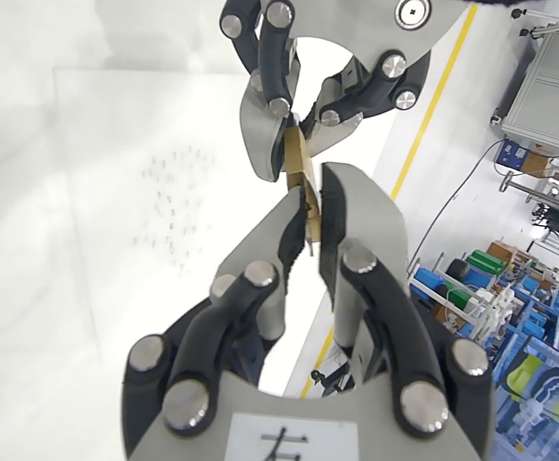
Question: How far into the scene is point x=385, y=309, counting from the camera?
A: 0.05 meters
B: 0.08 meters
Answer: B

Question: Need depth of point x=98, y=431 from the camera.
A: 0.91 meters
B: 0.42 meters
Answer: B

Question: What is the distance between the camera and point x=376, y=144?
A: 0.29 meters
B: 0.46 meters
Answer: B

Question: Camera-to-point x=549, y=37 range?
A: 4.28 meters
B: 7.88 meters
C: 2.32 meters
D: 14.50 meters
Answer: C

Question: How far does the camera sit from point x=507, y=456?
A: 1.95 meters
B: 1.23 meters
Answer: A

